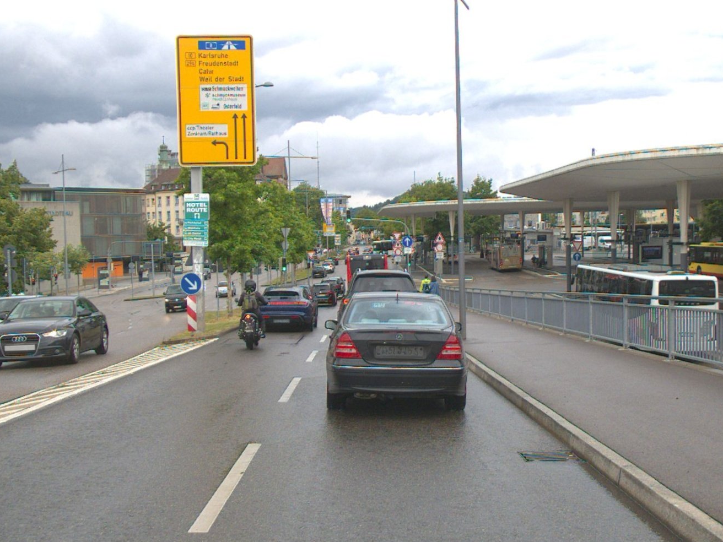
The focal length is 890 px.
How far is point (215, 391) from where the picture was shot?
12.6 metres

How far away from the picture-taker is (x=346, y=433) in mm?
9165

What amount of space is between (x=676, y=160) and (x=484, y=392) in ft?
86.5

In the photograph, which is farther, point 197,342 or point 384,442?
point 197,342

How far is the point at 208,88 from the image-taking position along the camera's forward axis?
87.6 feet

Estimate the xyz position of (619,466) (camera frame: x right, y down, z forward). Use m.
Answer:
(2.02, 1.46, 6.90)

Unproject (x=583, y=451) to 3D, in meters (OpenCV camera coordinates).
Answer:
(2.01, 1.56, 7.96)

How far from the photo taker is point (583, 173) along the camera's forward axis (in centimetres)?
4261

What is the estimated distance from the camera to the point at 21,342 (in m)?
19.2

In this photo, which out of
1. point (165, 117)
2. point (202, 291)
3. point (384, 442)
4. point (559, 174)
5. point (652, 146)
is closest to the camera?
point (384, 442)

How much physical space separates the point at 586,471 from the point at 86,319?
15.8 metres

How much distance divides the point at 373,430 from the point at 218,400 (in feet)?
9.39

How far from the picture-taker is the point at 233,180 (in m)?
36.4

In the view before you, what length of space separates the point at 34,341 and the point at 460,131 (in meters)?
10.7

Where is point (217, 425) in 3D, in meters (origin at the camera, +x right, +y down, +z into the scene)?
(-1.55, 1.59, 9.61)

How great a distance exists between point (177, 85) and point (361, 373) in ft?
68.1

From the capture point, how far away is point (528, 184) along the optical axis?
54589 mm

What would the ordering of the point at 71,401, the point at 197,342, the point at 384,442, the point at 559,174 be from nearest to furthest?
1. the point at 384,442
2. the point at 71,401
3. the point at 197,342
4. the point at 559,174

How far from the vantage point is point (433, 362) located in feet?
32.3

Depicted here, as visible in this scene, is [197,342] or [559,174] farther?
[559,174]

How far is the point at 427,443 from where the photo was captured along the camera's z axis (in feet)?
28.2

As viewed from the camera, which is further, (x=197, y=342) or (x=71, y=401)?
(x=197, y=342)

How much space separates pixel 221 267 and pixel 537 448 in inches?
1278
